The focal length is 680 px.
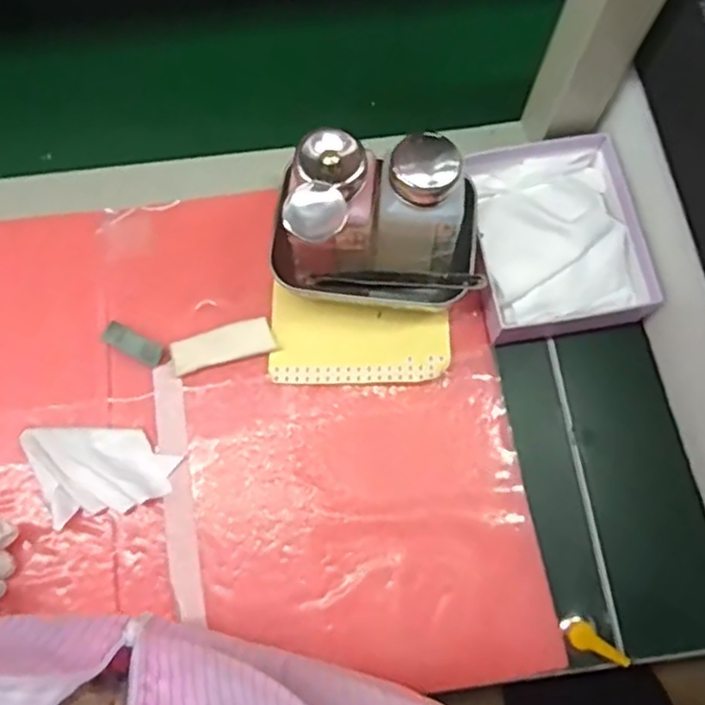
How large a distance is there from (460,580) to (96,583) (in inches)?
9.01

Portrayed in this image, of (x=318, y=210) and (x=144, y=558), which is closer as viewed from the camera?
(x=318, y=210)

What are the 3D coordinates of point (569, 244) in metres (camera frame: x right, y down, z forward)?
(0.150, -0.075, 0.470)

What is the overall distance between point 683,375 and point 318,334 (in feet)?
0.819

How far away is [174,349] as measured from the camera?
46.9 cm

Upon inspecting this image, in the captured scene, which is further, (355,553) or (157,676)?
(355,553)

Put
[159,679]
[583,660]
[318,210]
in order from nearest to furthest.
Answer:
[159,679] < [318,210] < [583,660]

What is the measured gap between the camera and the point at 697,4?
0.369 metres

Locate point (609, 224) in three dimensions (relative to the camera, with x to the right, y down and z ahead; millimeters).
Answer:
(181, -90, 477)

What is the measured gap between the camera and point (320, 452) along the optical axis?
46.1cm

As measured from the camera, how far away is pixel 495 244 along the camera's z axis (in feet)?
1.529

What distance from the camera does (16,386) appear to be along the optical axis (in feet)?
1.535

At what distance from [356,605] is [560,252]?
0.882 feet

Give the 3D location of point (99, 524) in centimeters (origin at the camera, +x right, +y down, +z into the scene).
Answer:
(-16.2, 11.0, 44.6)

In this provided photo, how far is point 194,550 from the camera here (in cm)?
44.4

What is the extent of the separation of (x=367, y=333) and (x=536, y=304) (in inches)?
4.67

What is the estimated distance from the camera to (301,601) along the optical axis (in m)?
0.434

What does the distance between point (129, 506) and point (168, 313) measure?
0.436 feet

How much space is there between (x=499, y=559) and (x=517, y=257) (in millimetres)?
199

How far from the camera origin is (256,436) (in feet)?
1.513

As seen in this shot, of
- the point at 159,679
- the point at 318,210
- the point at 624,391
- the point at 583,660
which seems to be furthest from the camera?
the point at 624,391

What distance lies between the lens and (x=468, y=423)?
46.1cm
